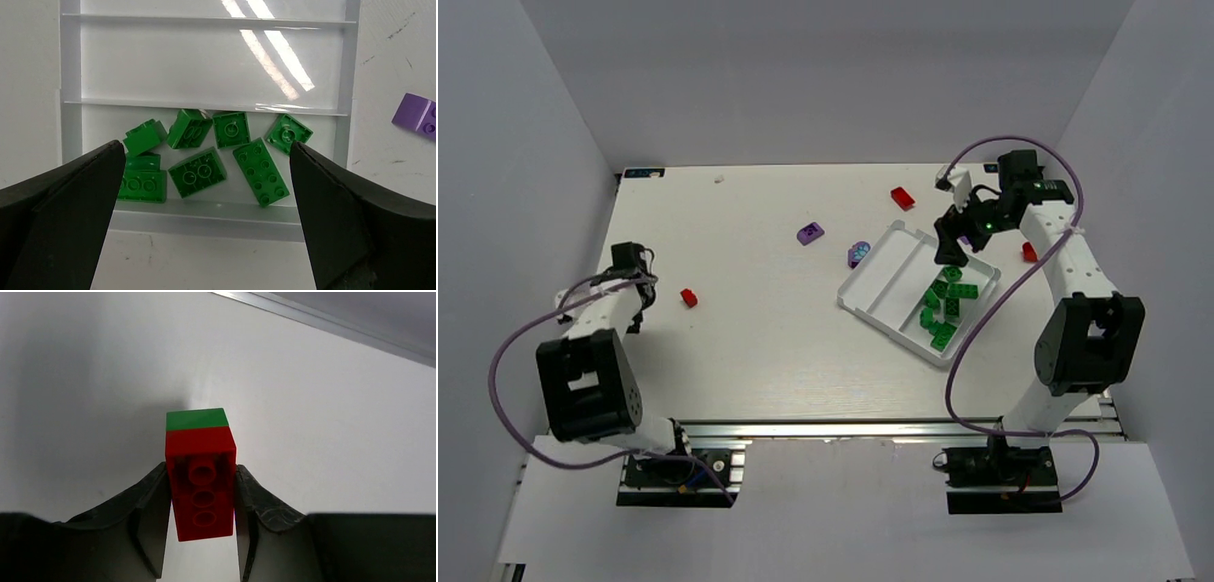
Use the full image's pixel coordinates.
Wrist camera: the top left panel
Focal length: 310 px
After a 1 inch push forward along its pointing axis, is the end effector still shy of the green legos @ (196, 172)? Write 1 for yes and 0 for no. 1
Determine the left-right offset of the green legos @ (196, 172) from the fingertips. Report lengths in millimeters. I'd say 16 millimeters to the left.
